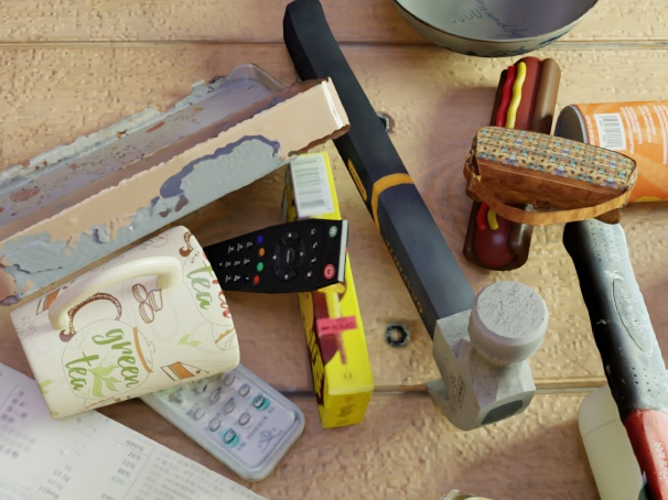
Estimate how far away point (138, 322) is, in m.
0.463
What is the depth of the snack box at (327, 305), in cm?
57.8
